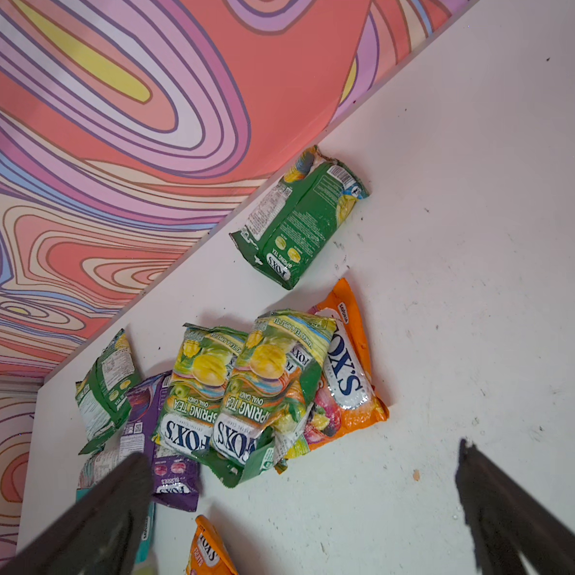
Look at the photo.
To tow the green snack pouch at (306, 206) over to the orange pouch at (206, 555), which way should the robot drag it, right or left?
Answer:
left
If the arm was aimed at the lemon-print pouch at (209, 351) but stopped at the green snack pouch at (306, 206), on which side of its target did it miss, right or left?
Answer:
right
